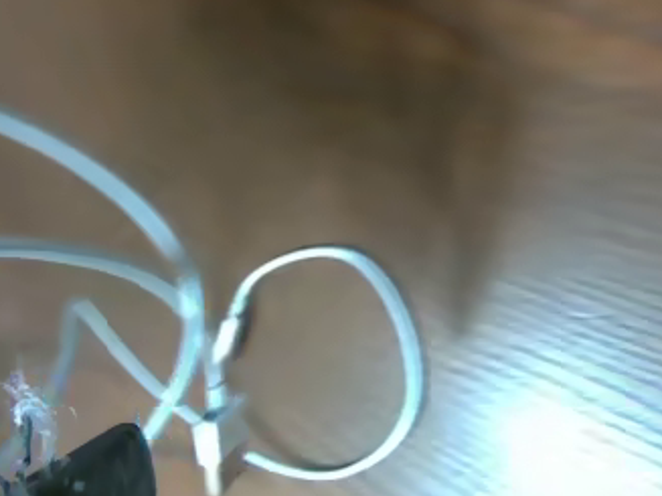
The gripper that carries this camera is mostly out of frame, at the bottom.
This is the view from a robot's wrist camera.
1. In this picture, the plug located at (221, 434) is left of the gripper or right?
Left for the plug located at (221, 434).
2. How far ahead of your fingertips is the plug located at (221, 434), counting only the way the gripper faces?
Roughly 15.4 cm ahead of the tips.
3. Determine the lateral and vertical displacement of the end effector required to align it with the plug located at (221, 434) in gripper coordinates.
Move the gripper 8.9 cm left and 12.0 cm down.
